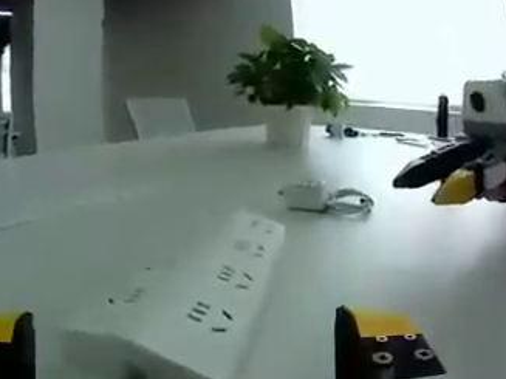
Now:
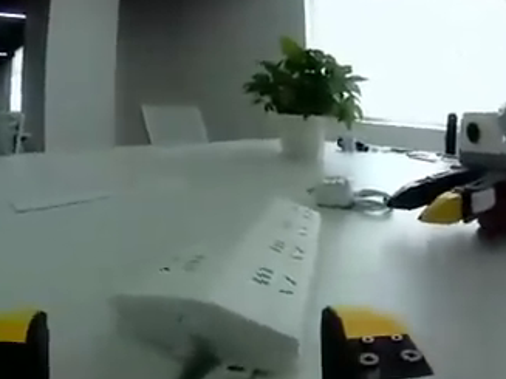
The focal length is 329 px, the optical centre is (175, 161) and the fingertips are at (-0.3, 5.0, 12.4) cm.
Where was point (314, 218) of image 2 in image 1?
[278, 232]
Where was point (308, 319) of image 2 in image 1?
[252, 347]
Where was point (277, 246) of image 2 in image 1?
[225, 274]
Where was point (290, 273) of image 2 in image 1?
[229, 305]
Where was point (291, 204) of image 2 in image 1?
[253, 218]
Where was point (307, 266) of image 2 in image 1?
[256, 293]
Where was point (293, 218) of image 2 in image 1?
[251, 237]
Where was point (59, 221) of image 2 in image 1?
[30, 239]
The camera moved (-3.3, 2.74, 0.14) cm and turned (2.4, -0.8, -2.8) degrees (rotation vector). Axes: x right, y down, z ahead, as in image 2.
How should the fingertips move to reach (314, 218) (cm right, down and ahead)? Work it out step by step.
Match in image 1: (278, 232)
Lens distortion: too large to triangulate
Depth by eye ≈ 26.8 cm
Right of the camera ≈ 12.2 cm
Down from the camera ≈ 5.1 cm
From the fingertips = (right, down, depth) - fingertips = (12.2, 5.1, 26.8) - (-0.3, 5.0, 12.4) = (12.5, 0.1, 14.4) cm
Between the fingers? no
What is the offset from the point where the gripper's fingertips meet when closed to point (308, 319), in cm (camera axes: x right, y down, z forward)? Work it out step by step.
Match in image 1: (252, 347)
Lens distortion: too large to triangulate
Depth by eye ≈ 15.6 cm
Right of the camera ≈ 7.3 cm
Down from the camera ≈ 8.8 cm
From the fingertips = (right, down, depth) - fingertips = (7.3, 8.8, 15.6) - (-0.3, 5.0, 12.4) = (7.6, 3.8, 3.2) cm
Between the fingers? no
